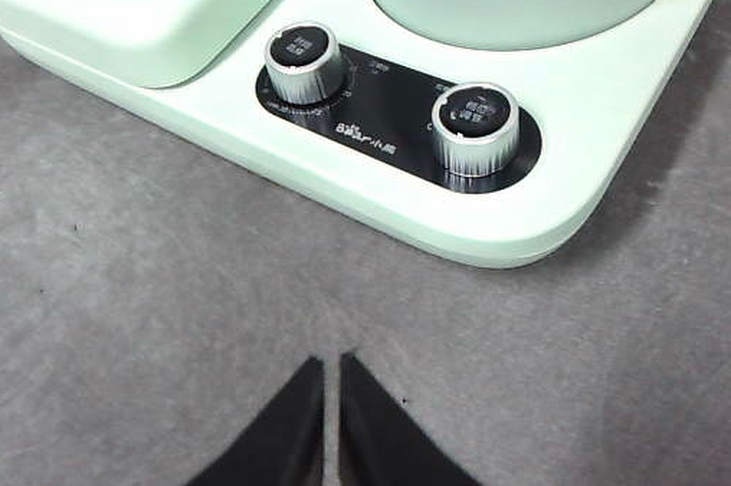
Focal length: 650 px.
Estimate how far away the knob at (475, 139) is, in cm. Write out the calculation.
True size: about 3.7 cm
Endpoints: (475, 82), (475, 176)
Apparent size = 176 - 82 = 94 px
Distance from the camera = focal length * true size / apparent size = 650 * 3.7 / 94 = 25.6 cm
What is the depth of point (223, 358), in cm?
29.5
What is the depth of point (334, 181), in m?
0.272
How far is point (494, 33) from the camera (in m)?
0.284
